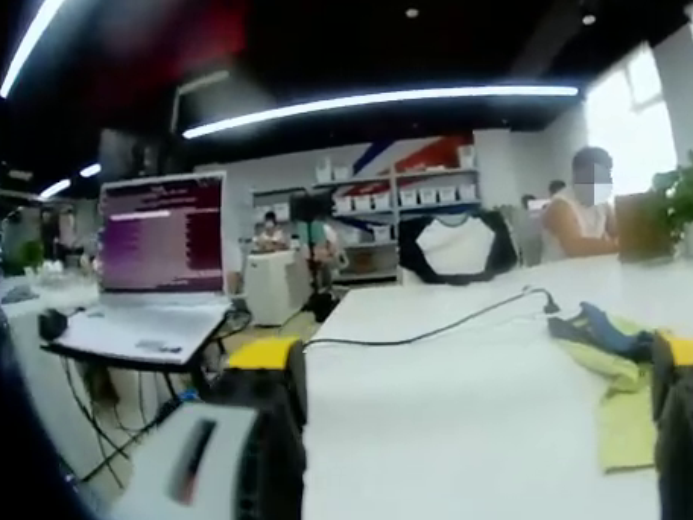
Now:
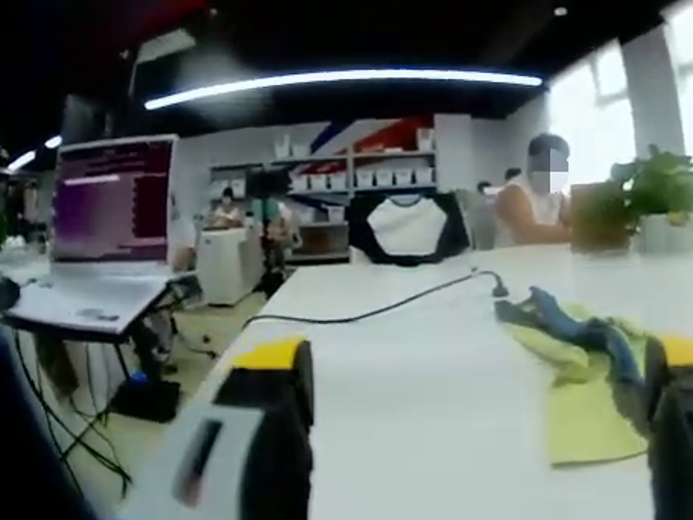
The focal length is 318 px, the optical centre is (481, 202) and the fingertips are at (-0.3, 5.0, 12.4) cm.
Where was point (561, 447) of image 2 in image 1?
[611, 454]
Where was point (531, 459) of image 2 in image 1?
[580, 467]
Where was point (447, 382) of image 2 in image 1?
[504, 399]
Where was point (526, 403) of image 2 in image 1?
[578, 415]
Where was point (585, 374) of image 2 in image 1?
[635, 385]
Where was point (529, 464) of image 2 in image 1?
[578, 472]
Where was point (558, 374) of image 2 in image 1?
[609, 387]
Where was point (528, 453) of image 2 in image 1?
[577, 462]
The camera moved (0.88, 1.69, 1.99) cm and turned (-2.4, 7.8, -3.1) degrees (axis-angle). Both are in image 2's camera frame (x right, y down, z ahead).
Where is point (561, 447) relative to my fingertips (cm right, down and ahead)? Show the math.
Same point in image 1: (611, 454)
Lens distortion: too large to triangulate
Estimated depth: about 20.4 cm
Right of the camera: about 6.8 cm
Down from the camera: about 20.8 cm
From the fingertips = (right, down, depth) - fingertips = (6.8, 20.8, 20.4) - (-0.3, 5.0, 12.4) = (7.1, 15.8, 8.0) cm
Between the fingers? no
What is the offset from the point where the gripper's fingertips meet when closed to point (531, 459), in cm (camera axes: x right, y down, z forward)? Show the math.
Same point in image 1: (580, 467)
Lens distortion: too large to triangulate
Estimated depth: about 19.5 cm
Right of the camera: about 4.1 cm
Down from the camera: about 21.2 cm
From the fingertips = (right, down, depth) - fingertips = (4.1, 21.2, 19.5) - (-0.3, 5.0, 12.4) = (4.4, 16.2, 7.1) cm
Between the fingers? no
